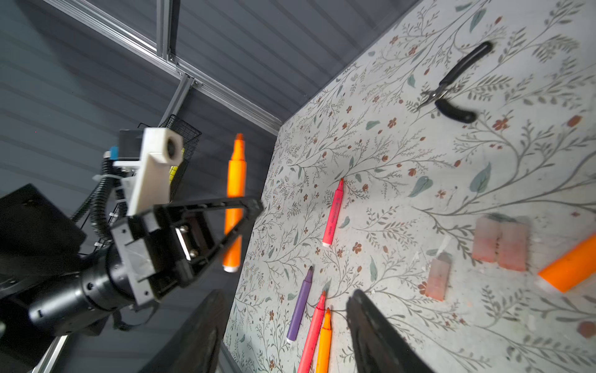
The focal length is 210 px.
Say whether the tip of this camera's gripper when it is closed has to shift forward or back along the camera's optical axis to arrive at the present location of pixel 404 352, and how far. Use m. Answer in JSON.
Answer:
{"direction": "back", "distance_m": 0.034}

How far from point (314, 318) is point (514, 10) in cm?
45.7

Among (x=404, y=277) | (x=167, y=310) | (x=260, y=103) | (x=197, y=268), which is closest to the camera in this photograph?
(x=197, y=268)

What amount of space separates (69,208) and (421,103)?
2.652ft

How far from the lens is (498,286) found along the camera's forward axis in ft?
0.592

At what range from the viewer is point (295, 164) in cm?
61.2

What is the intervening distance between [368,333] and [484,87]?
309 mm

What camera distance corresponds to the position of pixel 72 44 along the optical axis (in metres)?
0.602

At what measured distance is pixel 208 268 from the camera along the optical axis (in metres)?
0.172

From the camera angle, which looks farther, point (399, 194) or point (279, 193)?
point (279, 193)

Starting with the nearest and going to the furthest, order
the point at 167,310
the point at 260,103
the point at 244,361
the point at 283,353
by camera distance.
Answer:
the point at 283,353
the point at 244,361
the point at 167,310
the point at 260,103

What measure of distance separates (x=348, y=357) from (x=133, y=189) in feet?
1.029

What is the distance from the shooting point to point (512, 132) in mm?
208

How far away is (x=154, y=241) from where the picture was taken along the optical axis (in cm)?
16.1

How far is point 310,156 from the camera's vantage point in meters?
0.549

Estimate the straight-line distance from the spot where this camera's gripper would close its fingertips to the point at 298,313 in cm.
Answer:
31.7

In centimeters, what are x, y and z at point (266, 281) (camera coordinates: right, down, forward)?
(-5.1, 22.9, 51.4)

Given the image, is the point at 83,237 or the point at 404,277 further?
the point at 404,277

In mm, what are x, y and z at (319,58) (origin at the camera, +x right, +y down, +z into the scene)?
(94, -332, 599)

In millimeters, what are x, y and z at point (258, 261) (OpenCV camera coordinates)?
(-82, 210, 590)

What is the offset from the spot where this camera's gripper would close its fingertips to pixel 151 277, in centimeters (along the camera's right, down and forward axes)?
(-9.9, 1.5, 5.9)

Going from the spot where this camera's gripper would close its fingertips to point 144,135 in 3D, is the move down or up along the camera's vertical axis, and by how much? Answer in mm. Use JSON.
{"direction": "up", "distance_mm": 91}

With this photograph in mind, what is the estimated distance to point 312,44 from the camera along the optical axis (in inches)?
22.32

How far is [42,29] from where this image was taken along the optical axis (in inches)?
22.58

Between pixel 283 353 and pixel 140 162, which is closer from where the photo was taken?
pixel 140 162

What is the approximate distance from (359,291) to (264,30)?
2.124 ft

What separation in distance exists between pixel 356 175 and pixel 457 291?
0.212 metres
